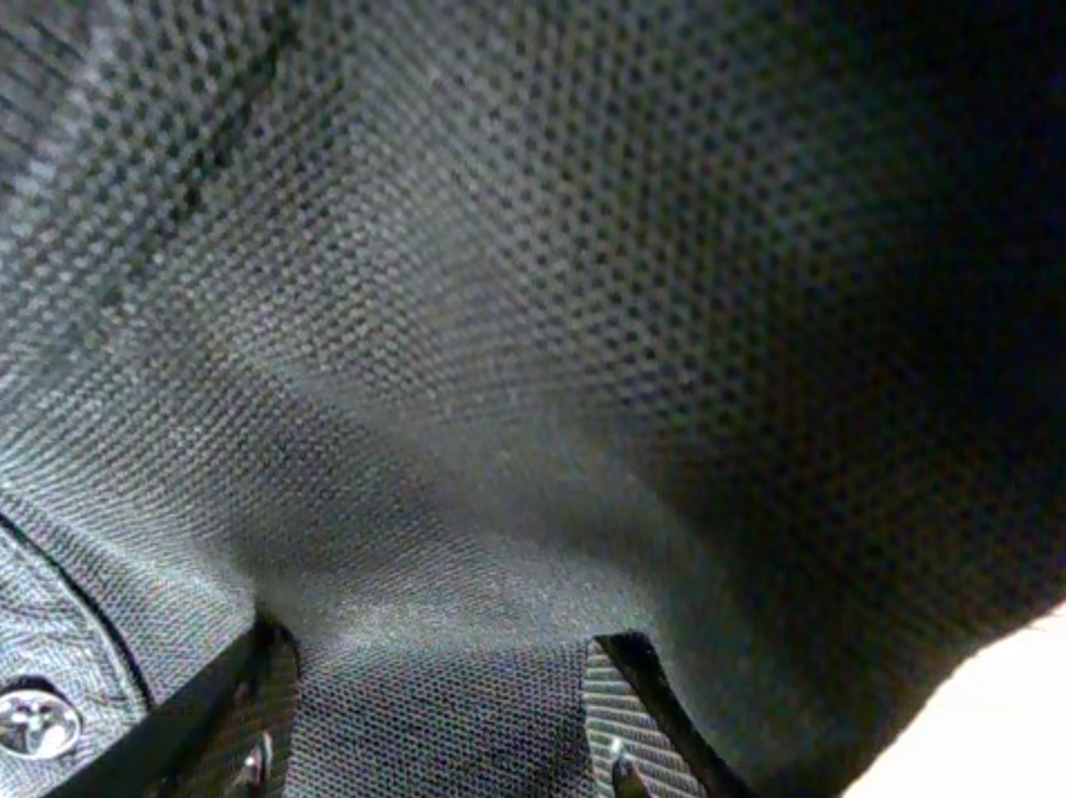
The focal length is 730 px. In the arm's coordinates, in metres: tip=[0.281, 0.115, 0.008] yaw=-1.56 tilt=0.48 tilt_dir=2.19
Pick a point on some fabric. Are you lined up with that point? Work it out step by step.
Fabric: at (477, 334)
Spot straight below the gripper: (436, 665)
Gap right in the image ≈ 0.002 m
Gap up in the image ≈ 0.050 m
Image right, in the arm's axes = (cos(yaw), sin(yaw)) = (cos(-1.56), sin(-1.56)) = (0.011, -1.000)
Image up, in the arm's axes = (-sin(yaw), cos(yaw)) = (1.000, 0.011)
Move = gap right × image right + gap up × image up = 0.002 × (0.011, -1.000) + 0.050 × (1.000, 0.011) = (0.050, -0.001) m
New position = tip + move = (0.281, 0.115) + (0.050, -0.001) = (0.331, 0.114) m
Length of the move = √(0.050² + (-0.001)²) = 0.050 m
Lined up (within 0.02 m)? 0.050 ≥ 0.02, so no
